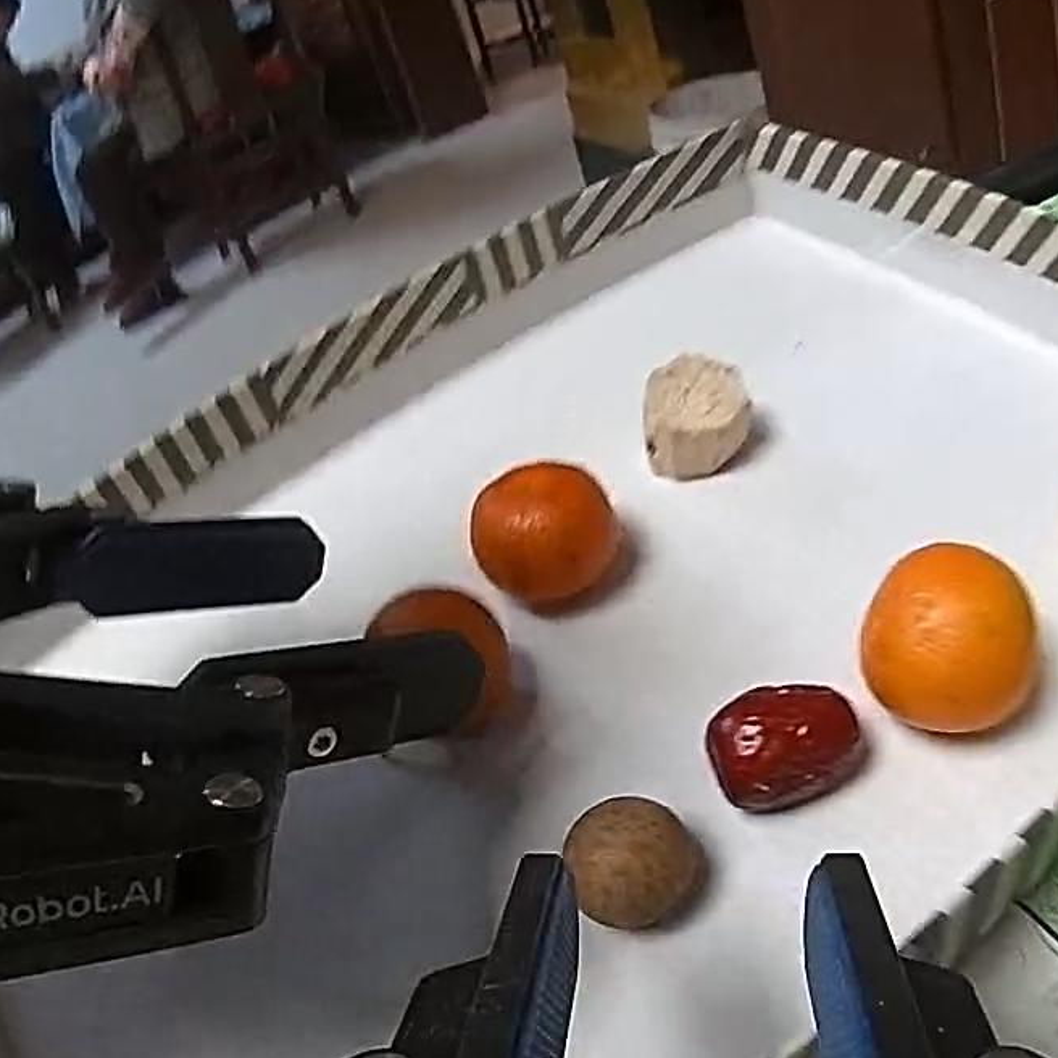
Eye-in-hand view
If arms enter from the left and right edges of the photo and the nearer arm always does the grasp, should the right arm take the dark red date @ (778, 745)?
yes
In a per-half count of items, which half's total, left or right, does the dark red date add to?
right
